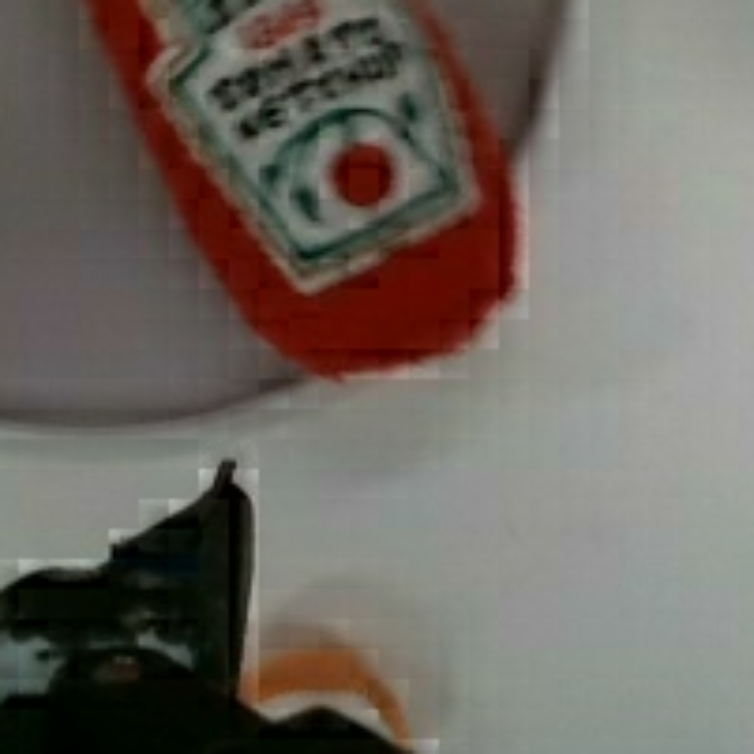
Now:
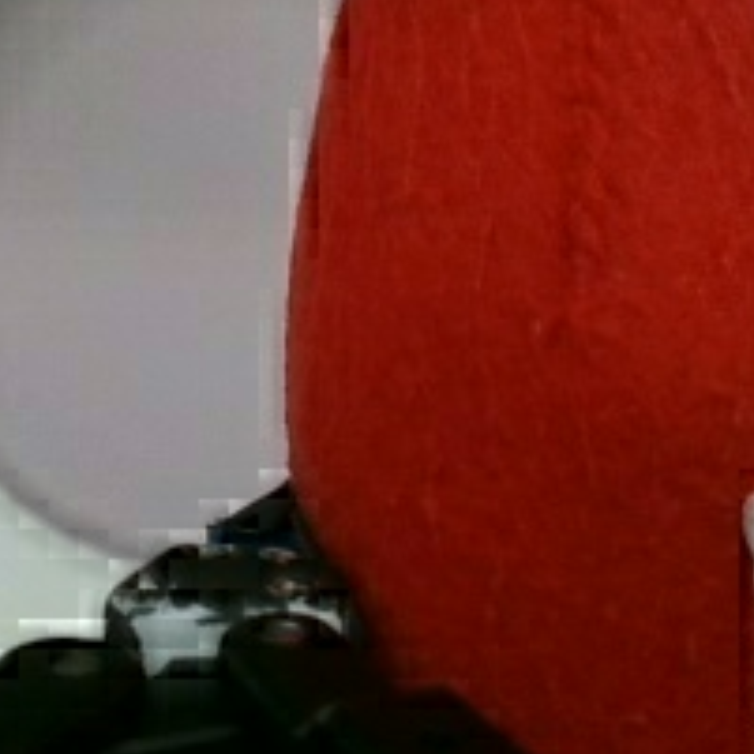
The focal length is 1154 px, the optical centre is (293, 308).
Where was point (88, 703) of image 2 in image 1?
on the gripper
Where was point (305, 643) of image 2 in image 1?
on the gripper
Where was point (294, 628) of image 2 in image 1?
on the gripper
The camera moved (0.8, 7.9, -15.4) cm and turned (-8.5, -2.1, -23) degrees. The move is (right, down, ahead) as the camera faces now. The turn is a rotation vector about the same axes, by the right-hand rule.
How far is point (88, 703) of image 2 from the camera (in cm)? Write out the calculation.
In image 1: it moves with the camera, so can't triangulate
Estimated depth ≈ 9.6 cm
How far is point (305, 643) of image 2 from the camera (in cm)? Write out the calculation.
In image 1: it moves with the camera, so can't triangulate
Estimated depth ≈ 10.7 cm
